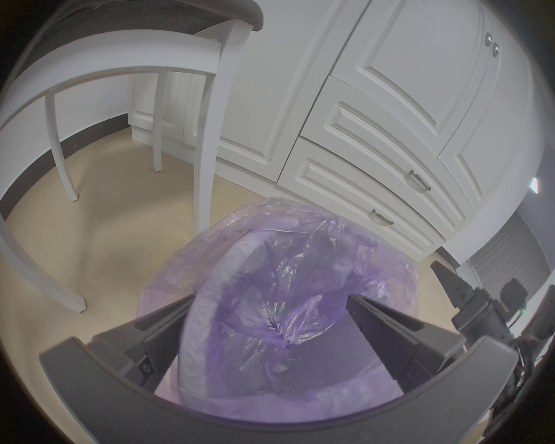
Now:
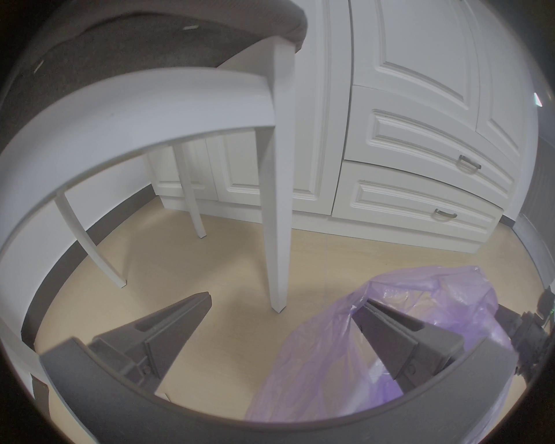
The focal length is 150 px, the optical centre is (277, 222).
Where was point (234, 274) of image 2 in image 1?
[174, 208]
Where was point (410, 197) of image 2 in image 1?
[352, 190]
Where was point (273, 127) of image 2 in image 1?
[214, 75]
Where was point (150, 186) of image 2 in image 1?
[126, 115]
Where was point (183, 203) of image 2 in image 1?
[150, 137]
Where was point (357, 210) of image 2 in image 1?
[300, 185]
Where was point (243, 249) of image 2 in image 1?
[190, 190]
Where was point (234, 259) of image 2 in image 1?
[179, 196]
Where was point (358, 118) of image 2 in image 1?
[324, 104]
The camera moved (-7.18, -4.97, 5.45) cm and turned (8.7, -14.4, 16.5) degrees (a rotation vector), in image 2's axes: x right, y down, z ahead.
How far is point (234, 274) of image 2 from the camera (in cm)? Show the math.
Match in image 1: (174, 208)
Lens distortion: too large to triangulate
Estimated depth ≈ 39.2 cm
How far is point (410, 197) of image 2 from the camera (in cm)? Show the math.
Match in image 1: (352, 190)
Lens distortion: too large to triangulate
Estimated depth ≈ 34.8 cm
